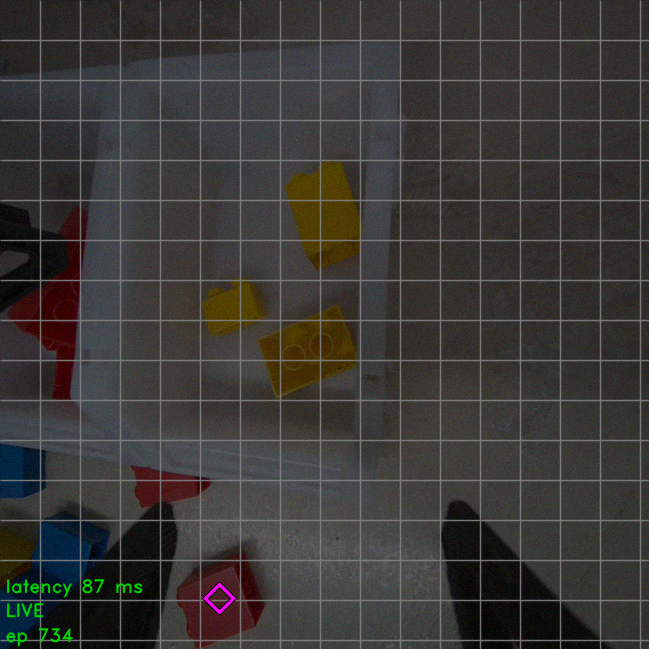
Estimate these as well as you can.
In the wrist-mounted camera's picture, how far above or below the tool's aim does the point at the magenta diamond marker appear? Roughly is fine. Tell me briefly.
The point at the magenta diamond marker is 5 inches down.
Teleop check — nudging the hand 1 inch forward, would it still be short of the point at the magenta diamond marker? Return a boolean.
True
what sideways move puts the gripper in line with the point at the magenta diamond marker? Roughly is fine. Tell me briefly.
It comes to 2 inches left.
